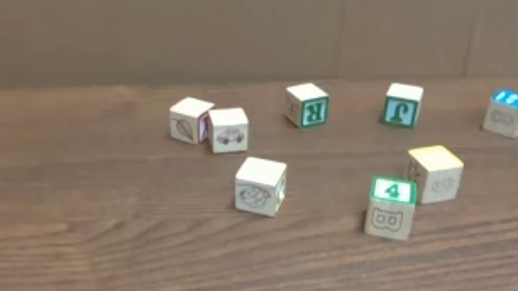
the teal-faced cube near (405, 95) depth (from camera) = 51 cm.
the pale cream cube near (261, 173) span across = 3 cm.
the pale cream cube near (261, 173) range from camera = 40 cm.
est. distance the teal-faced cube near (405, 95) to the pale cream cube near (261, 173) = 19 cm.
